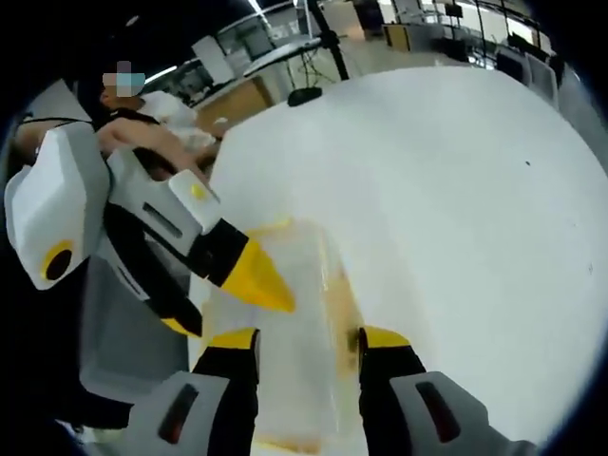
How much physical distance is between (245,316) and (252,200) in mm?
179

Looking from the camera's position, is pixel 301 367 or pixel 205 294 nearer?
pixel 301 367

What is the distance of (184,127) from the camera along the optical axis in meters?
0.70

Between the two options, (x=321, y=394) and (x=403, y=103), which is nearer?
(x=321, y=394)

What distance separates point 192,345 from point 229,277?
0.739 feet

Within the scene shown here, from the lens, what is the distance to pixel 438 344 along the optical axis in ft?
0.42

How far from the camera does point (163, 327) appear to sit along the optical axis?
22.5 cm

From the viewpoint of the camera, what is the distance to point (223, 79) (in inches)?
96.53

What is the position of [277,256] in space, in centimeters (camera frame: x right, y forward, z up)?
(-3.6, 23.8, -2.8)

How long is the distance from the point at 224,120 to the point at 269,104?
2.814ft

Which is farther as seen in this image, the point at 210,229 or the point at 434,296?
the point at 434,296

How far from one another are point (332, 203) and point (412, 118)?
0.24 meters

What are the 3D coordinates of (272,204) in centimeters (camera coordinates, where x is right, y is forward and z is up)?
(-5.2, 28.7, 4.1)

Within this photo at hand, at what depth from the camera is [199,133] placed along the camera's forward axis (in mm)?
717

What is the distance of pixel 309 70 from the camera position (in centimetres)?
74.9

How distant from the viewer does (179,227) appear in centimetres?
7.8

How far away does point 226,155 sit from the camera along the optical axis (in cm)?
44.6

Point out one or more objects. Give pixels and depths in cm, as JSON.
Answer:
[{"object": "container", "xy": [294, 332], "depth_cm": 18.5}]
